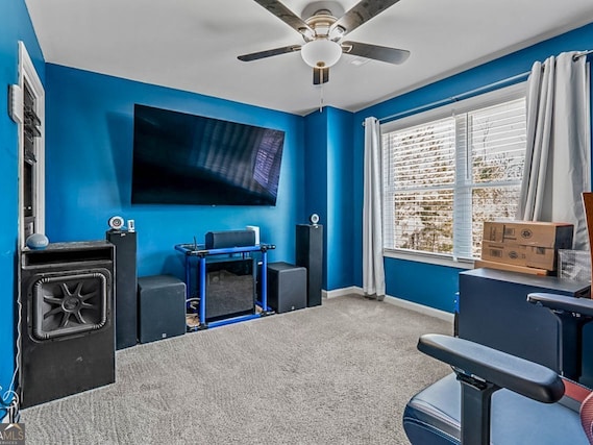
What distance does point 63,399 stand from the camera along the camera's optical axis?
1880 millimetres

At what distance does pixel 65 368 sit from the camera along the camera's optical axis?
191 cm

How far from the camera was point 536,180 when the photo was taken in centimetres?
244

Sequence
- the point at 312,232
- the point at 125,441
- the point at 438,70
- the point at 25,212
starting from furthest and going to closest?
1. the point at 312,232
2. the point at 438,70
3. the point at 25,212
4. the point at 125,441

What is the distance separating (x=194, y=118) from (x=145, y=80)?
631mm

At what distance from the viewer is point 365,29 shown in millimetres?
2344

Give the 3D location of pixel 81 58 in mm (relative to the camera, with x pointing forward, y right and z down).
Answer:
(2737, -1886, -1437)

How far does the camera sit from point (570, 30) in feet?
7.70

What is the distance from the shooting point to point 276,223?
166 inches

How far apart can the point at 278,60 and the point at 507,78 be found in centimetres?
198

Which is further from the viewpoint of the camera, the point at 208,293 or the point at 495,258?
the point at 208,293

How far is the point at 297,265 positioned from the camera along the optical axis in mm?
3844

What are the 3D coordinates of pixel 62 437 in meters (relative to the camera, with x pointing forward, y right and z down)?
(1.56, -1.18, 1.08)

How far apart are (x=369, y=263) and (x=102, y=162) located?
10.2 ft

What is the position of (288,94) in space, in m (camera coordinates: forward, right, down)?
(3.62, -0.10, -1.48)

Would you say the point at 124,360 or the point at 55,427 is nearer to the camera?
the point at 55,427

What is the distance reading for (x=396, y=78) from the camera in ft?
10.5

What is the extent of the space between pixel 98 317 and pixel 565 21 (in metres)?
3.80

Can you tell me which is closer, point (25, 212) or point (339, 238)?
point (25, 212)

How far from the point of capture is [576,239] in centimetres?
224

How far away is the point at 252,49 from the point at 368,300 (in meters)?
3.01

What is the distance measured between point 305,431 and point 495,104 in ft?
9.90

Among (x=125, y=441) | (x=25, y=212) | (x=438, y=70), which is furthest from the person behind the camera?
(x=438, y=70)
